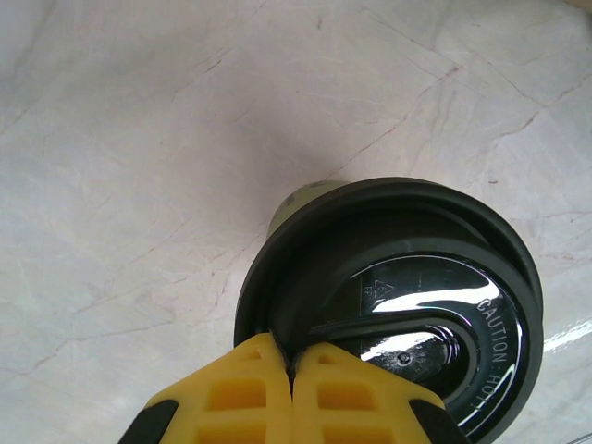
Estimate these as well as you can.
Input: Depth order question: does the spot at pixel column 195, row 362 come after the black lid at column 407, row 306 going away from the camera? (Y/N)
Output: Y
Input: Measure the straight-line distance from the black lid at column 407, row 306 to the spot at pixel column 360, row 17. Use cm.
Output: 15.5 centimeters
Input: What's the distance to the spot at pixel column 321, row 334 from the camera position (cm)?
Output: 8.3 centimeters
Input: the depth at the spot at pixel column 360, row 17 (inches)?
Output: 7.1 inches
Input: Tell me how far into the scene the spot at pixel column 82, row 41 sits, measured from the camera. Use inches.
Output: 6.8 inches
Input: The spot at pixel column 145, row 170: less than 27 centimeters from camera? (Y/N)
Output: Y
